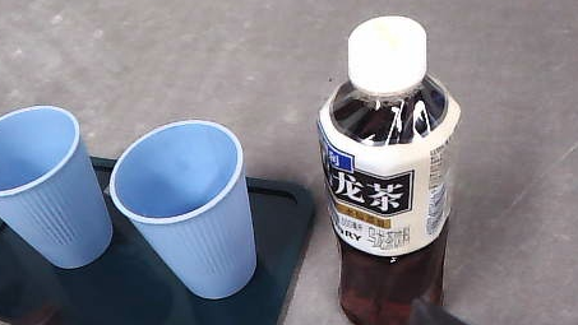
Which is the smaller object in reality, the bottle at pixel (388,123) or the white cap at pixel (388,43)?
The white cap.
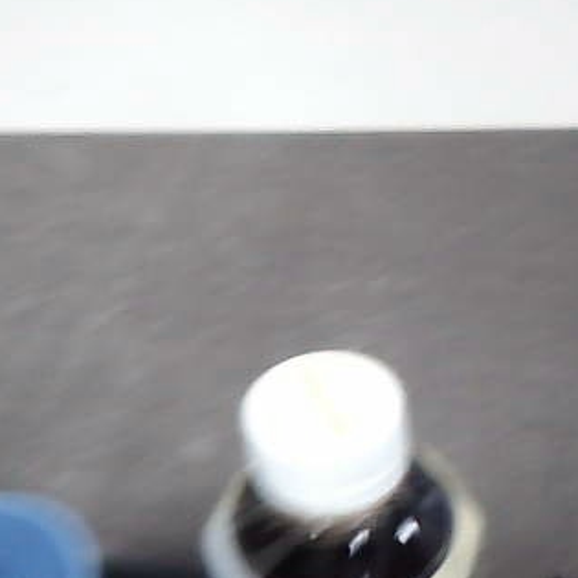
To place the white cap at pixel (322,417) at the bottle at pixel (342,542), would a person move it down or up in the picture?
Down.
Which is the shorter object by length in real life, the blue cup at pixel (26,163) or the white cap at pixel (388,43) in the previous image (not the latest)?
The white cap.
